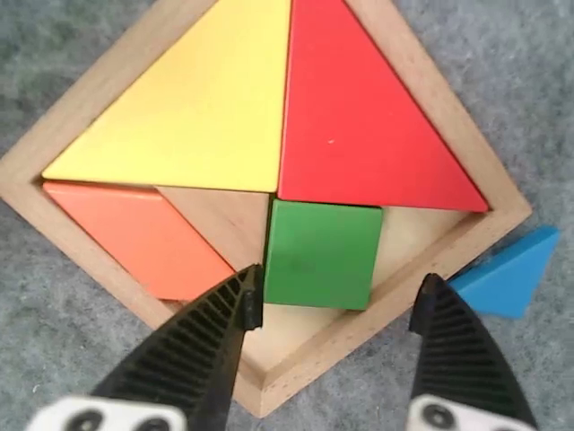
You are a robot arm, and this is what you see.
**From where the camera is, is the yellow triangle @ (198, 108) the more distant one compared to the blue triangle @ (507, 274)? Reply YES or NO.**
NO

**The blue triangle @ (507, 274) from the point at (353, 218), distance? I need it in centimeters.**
5.8 cm

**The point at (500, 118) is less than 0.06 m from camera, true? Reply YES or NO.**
NO

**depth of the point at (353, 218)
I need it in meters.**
0.130 m

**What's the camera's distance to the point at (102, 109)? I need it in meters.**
0.116 m

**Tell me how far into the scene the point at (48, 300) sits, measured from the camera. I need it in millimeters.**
143 mm

